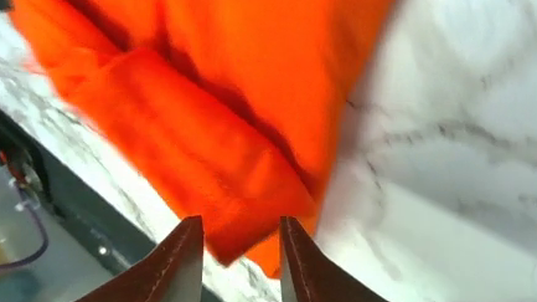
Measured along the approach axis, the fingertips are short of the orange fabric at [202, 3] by 6 centimetres.
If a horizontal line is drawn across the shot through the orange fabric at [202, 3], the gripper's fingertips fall below it.
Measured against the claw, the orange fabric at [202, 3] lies left.
